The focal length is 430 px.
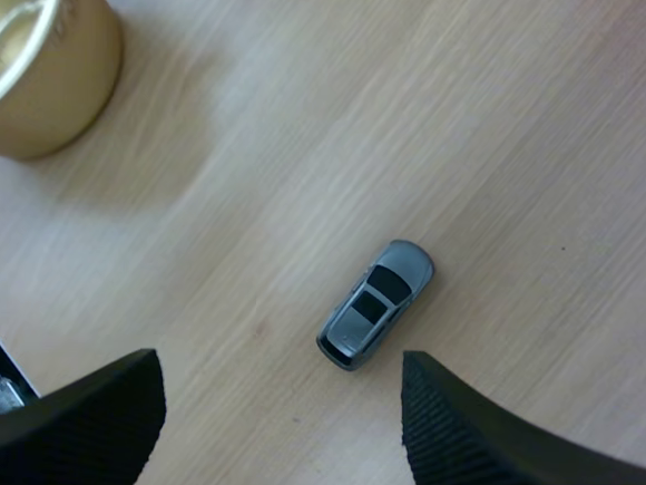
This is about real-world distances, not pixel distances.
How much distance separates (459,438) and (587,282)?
5.93 inches

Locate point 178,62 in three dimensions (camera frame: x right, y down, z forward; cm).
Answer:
(-9.2, -11.4, 27.7)

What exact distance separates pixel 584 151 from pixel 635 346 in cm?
9.1

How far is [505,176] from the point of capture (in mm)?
210

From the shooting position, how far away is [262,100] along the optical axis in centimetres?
25.5

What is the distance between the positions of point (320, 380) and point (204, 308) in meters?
0.076

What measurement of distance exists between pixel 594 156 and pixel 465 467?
0.183 meters

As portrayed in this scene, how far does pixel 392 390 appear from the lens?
8.08 inches

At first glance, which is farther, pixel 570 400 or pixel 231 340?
pixel 231 340

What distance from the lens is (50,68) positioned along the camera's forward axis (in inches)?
9.24

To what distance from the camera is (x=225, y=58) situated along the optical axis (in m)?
0.267

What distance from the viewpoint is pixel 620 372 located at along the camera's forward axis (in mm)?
181

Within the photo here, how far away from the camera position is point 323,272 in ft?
0.741

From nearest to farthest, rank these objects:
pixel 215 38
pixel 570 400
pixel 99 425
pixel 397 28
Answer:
pixel 99 425, pixel 570 400, pixel 397 28, pixel 215 38

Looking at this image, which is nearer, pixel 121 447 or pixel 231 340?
pixel 121 447

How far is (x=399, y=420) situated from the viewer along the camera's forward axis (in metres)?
0.202

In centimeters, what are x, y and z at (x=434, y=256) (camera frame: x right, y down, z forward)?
(5.5, 0.7, 21.2)

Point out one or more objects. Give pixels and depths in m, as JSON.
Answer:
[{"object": "car", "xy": [375, 302], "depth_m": 0.194}, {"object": "pot", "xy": [40, 68], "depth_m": 0.229}]
